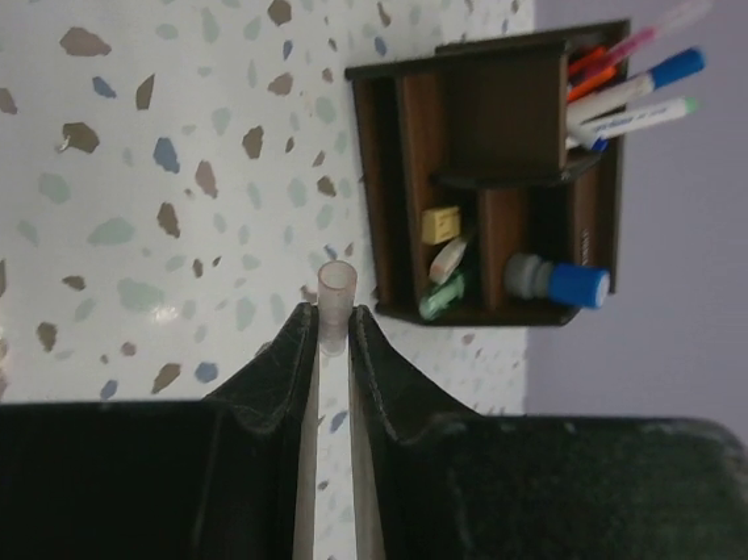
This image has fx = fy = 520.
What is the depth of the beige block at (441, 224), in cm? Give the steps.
Real size ≈ 2.4 cm
Opposite edges: (441, 208), (441, 242)
Size in the image = 242 - 208 = 34 px
Distance = focal length · real size / size in the image = 520 · 2.4 / 34 = 36.7 cm
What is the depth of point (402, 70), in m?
0.321
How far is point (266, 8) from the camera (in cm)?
29.0
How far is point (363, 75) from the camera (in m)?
0.338
